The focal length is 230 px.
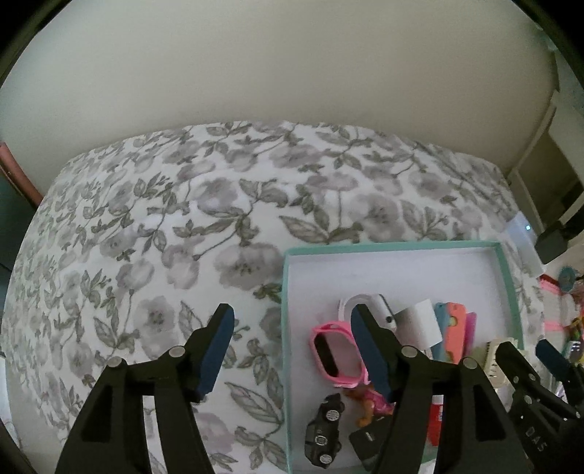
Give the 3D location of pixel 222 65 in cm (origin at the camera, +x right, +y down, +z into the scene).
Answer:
(-12.8, -34.7, 29.7)

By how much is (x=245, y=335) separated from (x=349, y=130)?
1.191 feet

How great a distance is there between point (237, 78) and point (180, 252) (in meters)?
0.335

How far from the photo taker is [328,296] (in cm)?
22.1

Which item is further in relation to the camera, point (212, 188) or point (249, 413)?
point (212, 188)

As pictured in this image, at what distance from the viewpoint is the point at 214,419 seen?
168 millimetres

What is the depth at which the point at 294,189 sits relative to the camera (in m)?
0.271

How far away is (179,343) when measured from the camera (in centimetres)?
20.5

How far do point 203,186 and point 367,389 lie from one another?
31.9cm

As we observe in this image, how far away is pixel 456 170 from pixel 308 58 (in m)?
0.329

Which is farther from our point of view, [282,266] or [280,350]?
[282,266]

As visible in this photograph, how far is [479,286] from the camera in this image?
0.696ft

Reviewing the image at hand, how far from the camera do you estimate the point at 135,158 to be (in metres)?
0.359

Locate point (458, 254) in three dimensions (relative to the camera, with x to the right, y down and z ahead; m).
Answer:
(0.216, 0.004, 0.231)

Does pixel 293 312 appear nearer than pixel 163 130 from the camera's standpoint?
Yes

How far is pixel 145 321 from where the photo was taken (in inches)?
8.47

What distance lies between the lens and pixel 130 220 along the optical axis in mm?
284

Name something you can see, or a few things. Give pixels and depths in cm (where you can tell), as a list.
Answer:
- tray (288,292)
- black toy car (325,428): 13.8 cm
- small doll (369,399): 15.2 cm
- pink watch (336,356): 18.9 cm
